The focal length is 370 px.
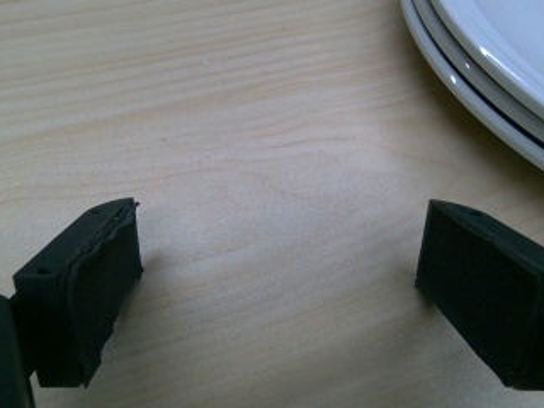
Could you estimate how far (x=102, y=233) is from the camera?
7.2 centimetres

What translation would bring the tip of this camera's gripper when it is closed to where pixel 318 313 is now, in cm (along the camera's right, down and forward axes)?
(1.0, 2.3, -1.3)

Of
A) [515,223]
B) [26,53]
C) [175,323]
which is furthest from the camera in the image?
[26,53]

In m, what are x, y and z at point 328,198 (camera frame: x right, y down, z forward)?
(0.018, -0.002, 0.118)

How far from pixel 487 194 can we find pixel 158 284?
0.105 metres

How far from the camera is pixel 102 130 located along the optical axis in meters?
0.124

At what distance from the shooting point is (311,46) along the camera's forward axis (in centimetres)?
15.1

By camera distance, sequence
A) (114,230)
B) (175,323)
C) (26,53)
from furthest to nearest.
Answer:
(26,53)
(175,323)
(114,230)

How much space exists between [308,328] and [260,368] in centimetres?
1.6

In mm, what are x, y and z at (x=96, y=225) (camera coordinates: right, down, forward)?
(-37, 4, 74)

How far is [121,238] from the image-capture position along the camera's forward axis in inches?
3.05

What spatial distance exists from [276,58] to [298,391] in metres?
0.118

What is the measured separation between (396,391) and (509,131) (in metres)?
0.078

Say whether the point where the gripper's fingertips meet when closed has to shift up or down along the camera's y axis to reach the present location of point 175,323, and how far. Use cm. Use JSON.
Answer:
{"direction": "down", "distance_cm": 2.5}

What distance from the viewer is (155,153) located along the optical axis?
12.1cm

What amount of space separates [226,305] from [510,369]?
6.3 cm

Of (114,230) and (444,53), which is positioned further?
(444,53)

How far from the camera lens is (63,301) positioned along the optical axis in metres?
0.058

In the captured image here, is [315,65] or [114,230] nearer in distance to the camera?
[114,230]

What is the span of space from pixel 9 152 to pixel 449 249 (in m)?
0.134

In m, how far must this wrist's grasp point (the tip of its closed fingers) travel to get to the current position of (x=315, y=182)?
0.019

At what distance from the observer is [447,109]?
0.139 m

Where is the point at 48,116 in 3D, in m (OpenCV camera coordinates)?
(-0.080, -0.031, 0.126)

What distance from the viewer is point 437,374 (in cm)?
9.5

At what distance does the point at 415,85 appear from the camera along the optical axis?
14.4cm

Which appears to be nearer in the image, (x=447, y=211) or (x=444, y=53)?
(x=447, y=211)

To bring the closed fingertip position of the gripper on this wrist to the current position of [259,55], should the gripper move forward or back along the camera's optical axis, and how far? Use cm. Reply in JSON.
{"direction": "forward", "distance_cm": 3.4}
